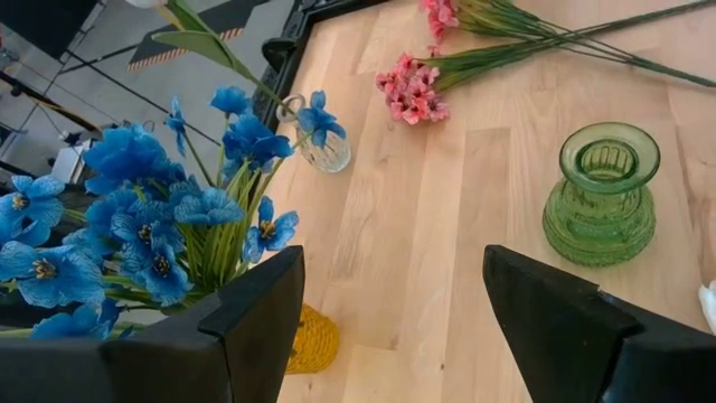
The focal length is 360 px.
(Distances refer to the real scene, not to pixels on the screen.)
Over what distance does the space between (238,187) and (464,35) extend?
410 millimetres

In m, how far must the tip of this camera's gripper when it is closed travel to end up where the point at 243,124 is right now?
0.13

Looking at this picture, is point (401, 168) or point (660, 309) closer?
point (660, 309)

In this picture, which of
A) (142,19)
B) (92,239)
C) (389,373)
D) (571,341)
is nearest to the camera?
(571,341)

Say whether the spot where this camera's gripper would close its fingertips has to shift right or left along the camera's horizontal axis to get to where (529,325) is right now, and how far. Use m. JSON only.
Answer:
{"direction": "right", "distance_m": 0.029}

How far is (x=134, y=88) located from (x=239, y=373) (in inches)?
149.15

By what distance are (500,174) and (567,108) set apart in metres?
0.10

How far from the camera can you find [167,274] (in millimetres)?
176

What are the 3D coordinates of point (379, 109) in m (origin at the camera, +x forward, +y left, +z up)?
(0.502, -0.026, 0.132)

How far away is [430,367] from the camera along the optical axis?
0.33m

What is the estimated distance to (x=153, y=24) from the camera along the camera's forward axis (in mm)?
3665

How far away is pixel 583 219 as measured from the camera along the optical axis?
25.1 centimetres

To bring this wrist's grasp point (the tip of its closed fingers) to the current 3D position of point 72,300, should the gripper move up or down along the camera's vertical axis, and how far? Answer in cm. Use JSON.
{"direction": "down", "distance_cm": 2.2}

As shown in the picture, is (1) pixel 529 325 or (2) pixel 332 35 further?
(2) pixel 332 35

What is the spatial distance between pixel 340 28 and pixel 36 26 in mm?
4798

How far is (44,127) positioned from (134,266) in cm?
446.6

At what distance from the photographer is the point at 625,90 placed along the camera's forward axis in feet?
1.19

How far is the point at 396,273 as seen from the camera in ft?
1.25

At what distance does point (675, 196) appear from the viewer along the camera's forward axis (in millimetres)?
302

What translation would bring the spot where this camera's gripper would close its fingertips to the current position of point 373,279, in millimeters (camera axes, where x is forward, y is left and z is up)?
(282, -3, -61)

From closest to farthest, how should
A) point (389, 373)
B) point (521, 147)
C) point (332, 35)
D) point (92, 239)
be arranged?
1. point (92, 239)
2. point (389, 373)
3. point (521, 147)
4. point (332, 35)

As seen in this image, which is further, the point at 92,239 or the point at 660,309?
the point at 660,309

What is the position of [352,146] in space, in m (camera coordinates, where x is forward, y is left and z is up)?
(0.493, 0.011, 0.080)

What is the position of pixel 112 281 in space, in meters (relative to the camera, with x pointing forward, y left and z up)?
(0.165, 0.114, -0.035)

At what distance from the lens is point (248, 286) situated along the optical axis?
79mm

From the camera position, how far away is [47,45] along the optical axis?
3.82 meters

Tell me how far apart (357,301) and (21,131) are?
4.53 m
